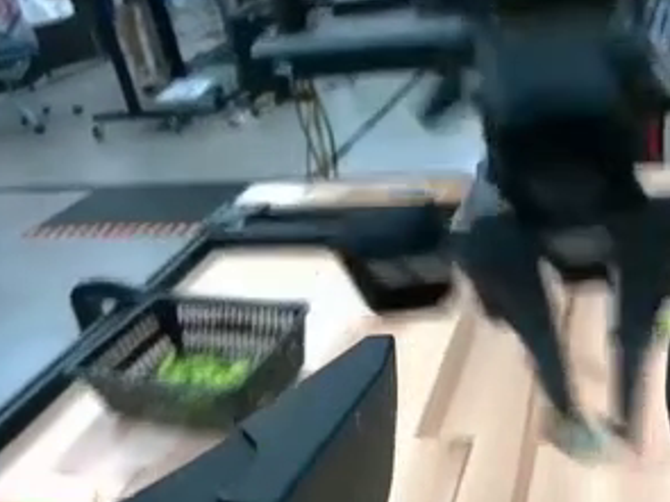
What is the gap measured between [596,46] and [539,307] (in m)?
0.092

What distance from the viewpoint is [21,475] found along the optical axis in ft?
1.889

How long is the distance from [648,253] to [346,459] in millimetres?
201

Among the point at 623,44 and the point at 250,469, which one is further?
the point at 623,44

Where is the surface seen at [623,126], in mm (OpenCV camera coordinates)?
(102, -44, 248)

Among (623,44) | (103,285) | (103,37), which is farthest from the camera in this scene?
(103,37)

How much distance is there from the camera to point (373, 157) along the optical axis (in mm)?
3412

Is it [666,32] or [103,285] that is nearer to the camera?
[103,285]

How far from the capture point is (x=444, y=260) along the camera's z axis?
30.0cm

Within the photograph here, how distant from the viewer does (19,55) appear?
17.973 ft

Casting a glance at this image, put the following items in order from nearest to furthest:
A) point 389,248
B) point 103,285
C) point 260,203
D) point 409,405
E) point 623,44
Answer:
point 623,44 → point 389,248 → point 409,405 → point 103,285 → point 260,203

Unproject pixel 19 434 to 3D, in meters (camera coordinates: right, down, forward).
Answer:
(-0.239, 0.142, 0.621)

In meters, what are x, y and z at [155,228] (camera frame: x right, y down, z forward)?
(-0.720, -0.095, 3.225)

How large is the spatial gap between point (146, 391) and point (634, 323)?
41.0 cm

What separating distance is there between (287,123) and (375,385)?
4151 mm

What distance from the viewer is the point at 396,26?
1.085 meters

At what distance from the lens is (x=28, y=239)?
3.422 meters

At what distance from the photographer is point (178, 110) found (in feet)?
14.957

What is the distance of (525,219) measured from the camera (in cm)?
27.6

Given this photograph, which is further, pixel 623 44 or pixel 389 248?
pixel 389 248

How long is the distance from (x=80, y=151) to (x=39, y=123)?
0.735m

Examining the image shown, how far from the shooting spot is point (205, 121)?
4531 mm

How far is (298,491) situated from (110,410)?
0.577 metres
